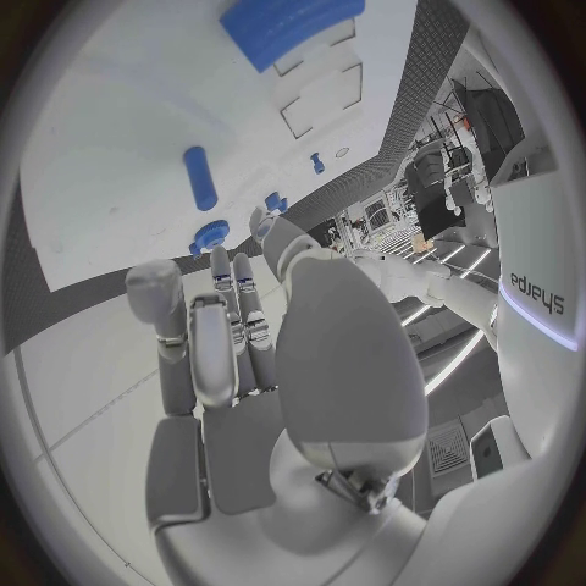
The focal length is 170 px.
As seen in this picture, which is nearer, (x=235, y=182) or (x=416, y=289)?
(x=235, y=182)

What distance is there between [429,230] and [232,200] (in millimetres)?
3218

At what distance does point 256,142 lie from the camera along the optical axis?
123 millimetres

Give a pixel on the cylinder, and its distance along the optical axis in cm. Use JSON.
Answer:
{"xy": [200, 177], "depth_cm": 9.0}

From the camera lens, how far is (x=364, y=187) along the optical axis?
1.430 ft

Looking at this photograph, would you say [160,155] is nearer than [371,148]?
Yes

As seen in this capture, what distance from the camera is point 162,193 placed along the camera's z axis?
0.12 m

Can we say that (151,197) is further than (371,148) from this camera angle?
No

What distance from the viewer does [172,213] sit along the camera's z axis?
0.15 m

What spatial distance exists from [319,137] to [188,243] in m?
0.24

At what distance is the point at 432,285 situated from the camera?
1.275 feet

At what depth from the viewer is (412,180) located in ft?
4.47

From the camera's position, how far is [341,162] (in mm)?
227

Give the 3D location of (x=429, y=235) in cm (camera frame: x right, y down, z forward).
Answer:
(239.7, -78.3, 211.6)

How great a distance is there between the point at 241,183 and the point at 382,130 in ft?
0.70

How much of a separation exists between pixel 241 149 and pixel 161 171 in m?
0.07

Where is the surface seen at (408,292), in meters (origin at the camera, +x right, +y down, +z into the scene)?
(0.350, 0.000, 0.403)

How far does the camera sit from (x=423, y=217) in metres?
2.09
